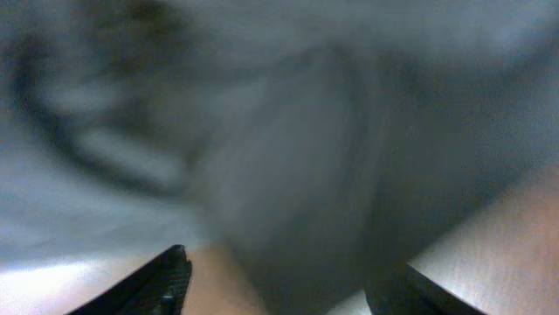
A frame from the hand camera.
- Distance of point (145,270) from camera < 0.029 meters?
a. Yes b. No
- b. No
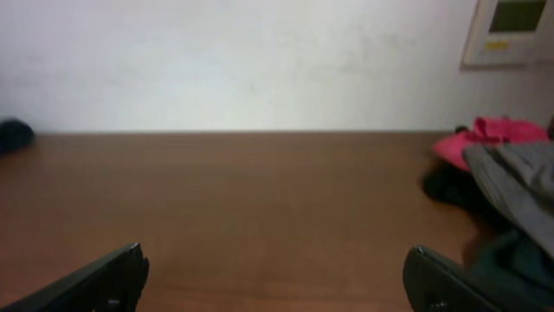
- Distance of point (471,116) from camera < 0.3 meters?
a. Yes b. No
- b. No
